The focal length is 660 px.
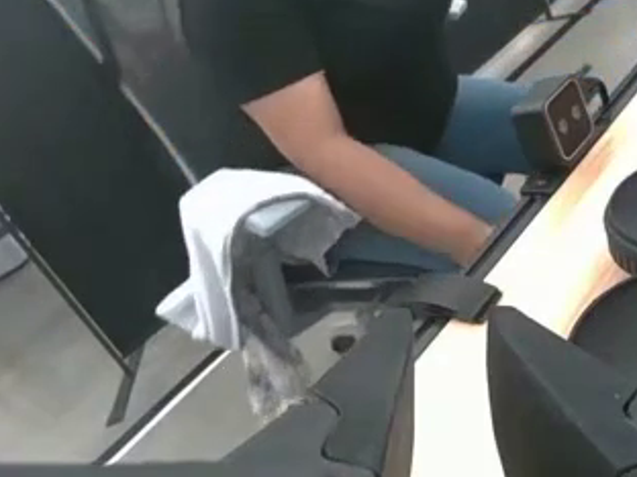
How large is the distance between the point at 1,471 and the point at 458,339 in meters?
0.314

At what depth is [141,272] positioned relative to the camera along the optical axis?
1.828 meters

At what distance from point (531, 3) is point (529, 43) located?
28.8 centimetres

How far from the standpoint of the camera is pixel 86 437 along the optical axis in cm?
187.3

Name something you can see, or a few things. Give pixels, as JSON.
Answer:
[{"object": "white cloth", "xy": [213, 233]}, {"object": "seated person", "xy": [327, 31]}]

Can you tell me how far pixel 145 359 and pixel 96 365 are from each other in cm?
22.6

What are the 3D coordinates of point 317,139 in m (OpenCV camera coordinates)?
(0.000, -0.105, 0.698)

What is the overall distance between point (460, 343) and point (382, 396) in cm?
27.1

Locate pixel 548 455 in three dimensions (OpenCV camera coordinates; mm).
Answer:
(27, 25, 75)

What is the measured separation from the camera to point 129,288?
182.9 cm

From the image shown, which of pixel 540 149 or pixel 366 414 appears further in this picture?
pixel 540 149

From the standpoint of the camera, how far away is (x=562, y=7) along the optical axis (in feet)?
9.231

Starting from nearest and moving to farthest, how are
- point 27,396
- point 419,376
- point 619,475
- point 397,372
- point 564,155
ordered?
point 619,475 → point 397,372 → point 419,376 → point 564,155 → point 27,396

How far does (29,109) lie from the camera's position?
1.517 m

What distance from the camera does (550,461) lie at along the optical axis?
7.4 centimetres

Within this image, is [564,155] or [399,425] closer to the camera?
[399,425]

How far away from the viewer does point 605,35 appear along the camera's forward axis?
7.833 ft

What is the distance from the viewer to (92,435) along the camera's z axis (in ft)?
6.140
